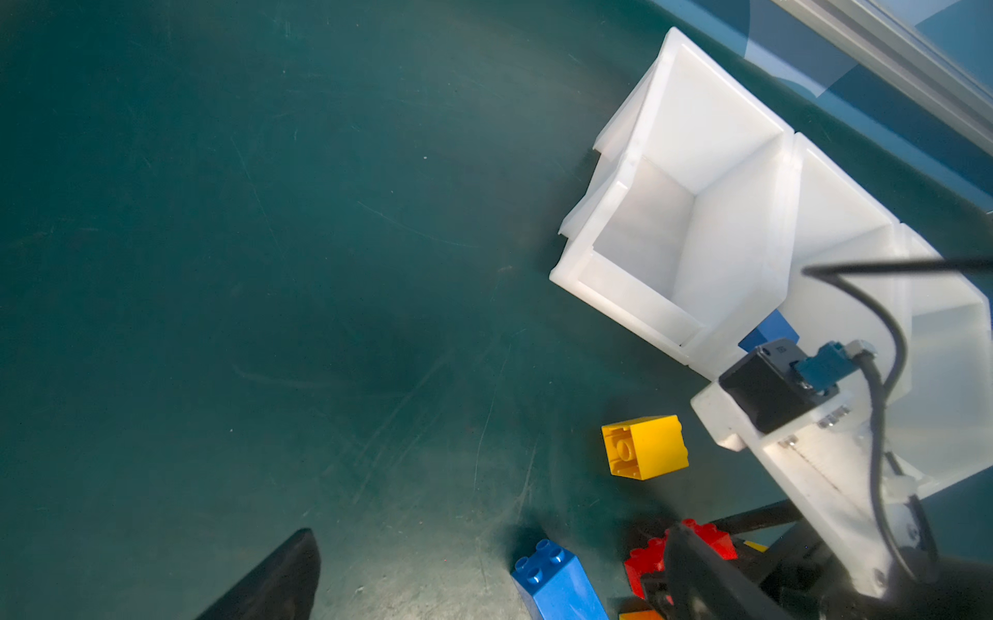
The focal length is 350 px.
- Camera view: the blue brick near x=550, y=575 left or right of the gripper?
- Right
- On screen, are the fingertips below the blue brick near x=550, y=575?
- No
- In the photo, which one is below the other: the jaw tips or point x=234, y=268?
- The jaw tips
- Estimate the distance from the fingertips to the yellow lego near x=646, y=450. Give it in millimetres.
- 157 mm
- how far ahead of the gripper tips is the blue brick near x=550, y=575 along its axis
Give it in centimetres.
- 4.5 cm
